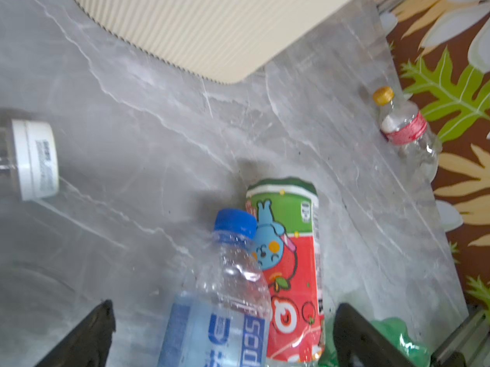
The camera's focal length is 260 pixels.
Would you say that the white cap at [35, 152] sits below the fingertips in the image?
no
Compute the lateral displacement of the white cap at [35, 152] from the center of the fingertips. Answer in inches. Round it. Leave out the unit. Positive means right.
-4
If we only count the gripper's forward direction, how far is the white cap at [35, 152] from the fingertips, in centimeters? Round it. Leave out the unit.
6
